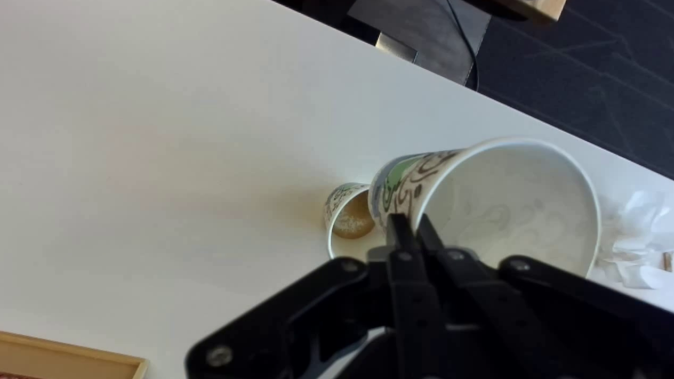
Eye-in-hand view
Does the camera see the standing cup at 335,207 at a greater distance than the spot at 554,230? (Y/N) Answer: Y
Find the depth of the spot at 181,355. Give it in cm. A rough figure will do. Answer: about 41 cm
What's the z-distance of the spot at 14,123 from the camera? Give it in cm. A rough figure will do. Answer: about 35 cm
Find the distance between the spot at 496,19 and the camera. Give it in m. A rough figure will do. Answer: about 1.34 m
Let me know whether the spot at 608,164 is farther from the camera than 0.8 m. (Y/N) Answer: N
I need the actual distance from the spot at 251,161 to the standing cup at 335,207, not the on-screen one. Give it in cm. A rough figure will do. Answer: about 11 cm
